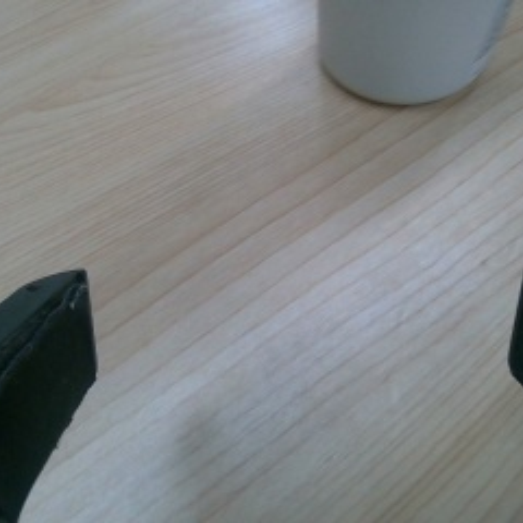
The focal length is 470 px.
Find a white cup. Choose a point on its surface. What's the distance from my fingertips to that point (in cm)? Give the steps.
Where the fingertips would meet: pixel (293, 293), depth ≈ 11.4 cm
White cup: pixel (404, 49), depth ≈ 16.5 cm
Forward = object depth − fingertip depth = 16.5 − 11.4 = 5.1 cm
Right of the fingertips ≈ 4.4 cm
Down from the fingertips ≈ -8.2 cm
Total distance = √(forward² + right² + down²) = √(5.1² + 4.4² + (-8.2)²) = 10.6 cm
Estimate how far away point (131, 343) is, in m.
0.153
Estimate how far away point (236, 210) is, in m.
0.174
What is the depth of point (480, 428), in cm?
13.2
